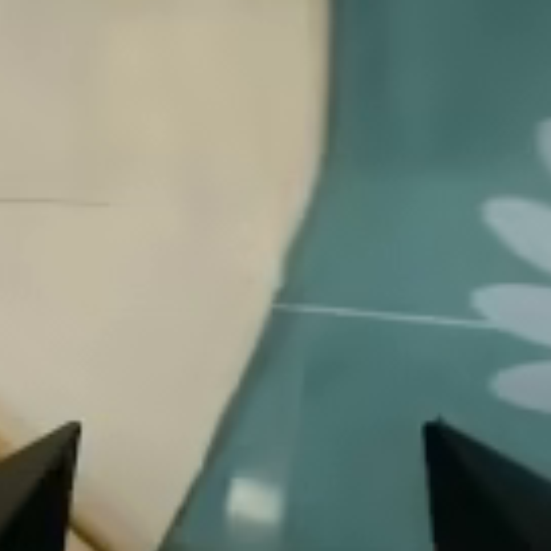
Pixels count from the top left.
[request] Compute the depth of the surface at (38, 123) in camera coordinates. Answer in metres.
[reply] 0.219 m
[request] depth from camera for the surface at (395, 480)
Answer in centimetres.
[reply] 23.7 cm
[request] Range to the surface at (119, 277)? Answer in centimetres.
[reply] 23.7 cm
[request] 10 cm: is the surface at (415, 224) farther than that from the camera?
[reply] Yes
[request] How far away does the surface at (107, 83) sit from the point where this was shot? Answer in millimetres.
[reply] 204 mm
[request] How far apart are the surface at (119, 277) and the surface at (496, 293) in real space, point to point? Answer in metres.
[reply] 0.096 m
